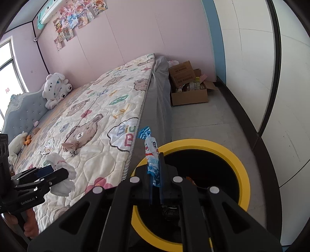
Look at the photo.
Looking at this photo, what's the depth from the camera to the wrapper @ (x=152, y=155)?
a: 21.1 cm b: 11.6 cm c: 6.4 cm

b

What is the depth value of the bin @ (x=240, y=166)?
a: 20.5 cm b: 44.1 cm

a

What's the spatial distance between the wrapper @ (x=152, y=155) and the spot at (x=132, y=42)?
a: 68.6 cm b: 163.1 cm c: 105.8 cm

b

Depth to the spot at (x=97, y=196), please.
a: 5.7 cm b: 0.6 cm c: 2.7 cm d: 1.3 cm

a

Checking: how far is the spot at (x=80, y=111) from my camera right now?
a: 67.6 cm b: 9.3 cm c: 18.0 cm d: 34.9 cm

a

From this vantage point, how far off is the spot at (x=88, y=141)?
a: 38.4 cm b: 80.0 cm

a

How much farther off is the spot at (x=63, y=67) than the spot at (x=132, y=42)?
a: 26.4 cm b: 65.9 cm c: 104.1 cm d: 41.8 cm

a

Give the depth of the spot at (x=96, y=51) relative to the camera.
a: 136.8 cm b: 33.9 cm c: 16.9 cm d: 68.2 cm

a

